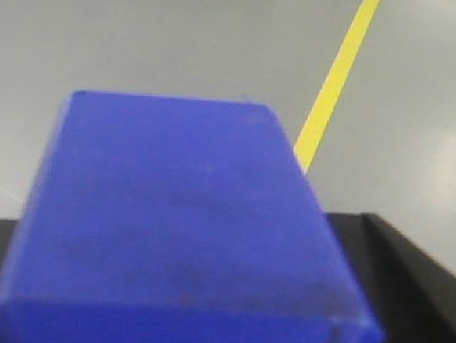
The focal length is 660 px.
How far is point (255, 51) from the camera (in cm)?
203.9
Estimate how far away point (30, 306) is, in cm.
7.2
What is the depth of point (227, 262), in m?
0.081
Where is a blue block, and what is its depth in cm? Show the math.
Location: (178, 286)
Edge pixels: (6, 257), (344, 257)
Size in pixels = 344 - 6 = 338 px
True size ~ 4.2 cm
Depth = focal length * true size / size in pixels = 660 * 4.2 / 338 = 8.2 cm
